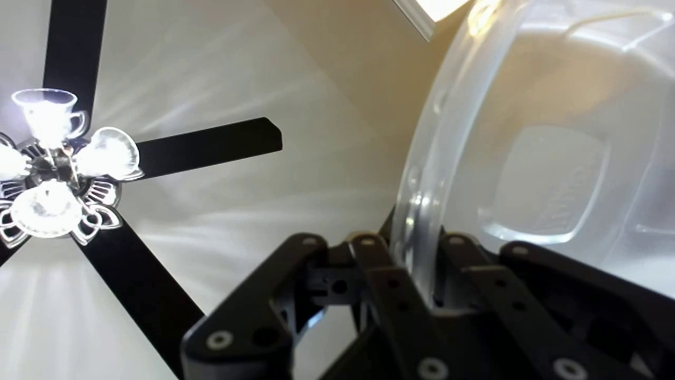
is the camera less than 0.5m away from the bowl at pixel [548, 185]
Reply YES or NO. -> YES
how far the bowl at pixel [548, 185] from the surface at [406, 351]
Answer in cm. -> Approximately 22.7cm
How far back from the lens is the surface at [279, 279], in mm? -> Approximately 106mm
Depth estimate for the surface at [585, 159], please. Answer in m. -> Approximately 0.254m
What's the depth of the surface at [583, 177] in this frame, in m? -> Approximately 0.258m
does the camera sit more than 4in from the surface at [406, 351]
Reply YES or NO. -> NO
